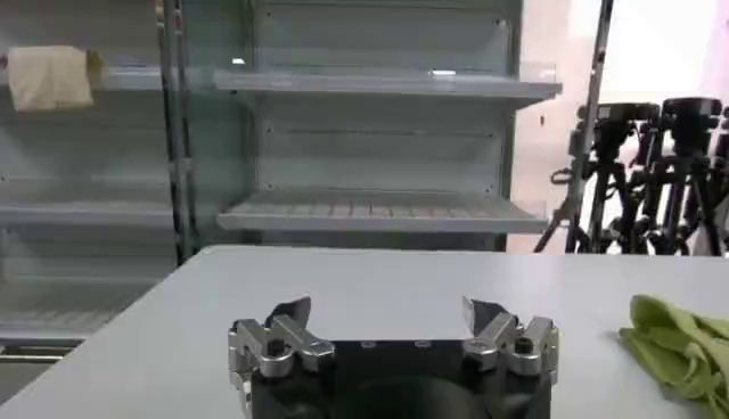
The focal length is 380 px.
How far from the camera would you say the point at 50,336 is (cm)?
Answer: 104.0 cm
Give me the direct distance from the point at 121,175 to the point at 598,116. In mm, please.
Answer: 1627 mm
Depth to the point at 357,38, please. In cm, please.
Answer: 128.8 cm
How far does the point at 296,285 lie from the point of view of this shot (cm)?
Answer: 44.9 cm
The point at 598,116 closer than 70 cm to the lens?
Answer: no
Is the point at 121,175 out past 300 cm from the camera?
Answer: no
